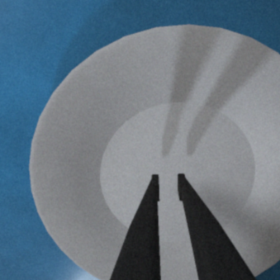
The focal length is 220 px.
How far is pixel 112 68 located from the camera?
15.2 cm

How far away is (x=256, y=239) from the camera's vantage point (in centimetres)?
19.4

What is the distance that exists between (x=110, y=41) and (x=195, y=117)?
0.086 m

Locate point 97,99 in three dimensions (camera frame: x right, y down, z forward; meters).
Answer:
(-0.031, -0.030, 0.163)

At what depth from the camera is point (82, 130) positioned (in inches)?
6.81

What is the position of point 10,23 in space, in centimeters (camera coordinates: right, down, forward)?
(-9.3, -8.4, 16.4)

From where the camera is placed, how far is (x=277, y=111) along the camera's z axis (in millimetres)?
158

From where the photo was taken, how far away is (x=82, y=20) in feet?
0.527

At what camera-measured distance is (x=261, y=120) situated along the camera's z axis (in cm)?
16.5

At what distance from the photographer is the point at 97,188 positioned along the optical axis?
0.195m

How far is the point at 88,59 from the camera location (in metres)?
0.147

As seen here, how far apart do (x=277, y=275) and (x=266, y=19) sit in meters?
0.252

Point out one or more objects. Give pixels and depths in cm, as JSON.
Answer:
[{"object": "plate", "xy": [172, 127], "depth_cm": 17.6}]
